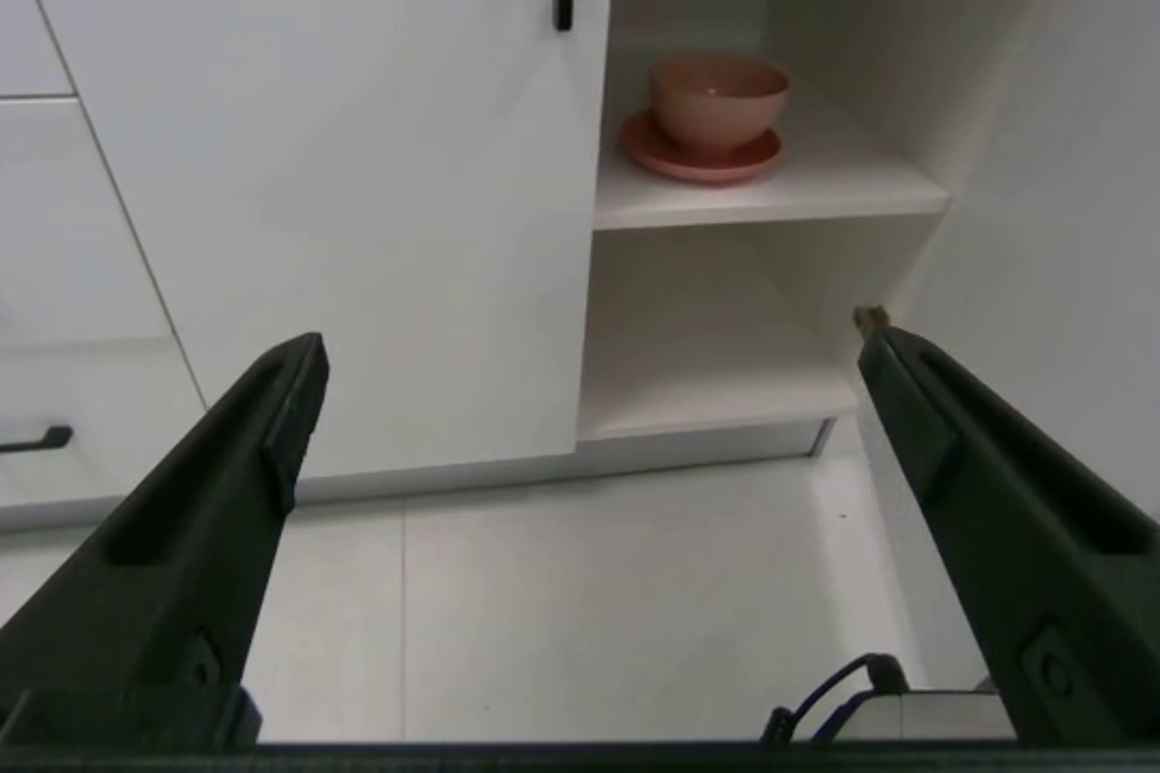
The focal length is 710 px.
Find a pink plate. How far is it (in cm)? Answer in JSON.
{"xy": [649, 149], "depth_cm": 71.8}
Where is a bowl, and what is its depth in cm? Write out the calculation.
Pixel: (712, 127)
Endpoints: (654, 106), (780, 106)
Size in the image = 780 − 654 = 126 px
Actual size ≈ 12.4 cm
Depth = focal length × actual size / size in the image = 710 × 12.4 / 126 = 69.9 cm
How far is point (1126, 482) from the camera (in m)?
0.58
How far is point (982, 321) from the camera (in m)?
0.69
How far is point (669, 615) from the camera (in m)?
0.79
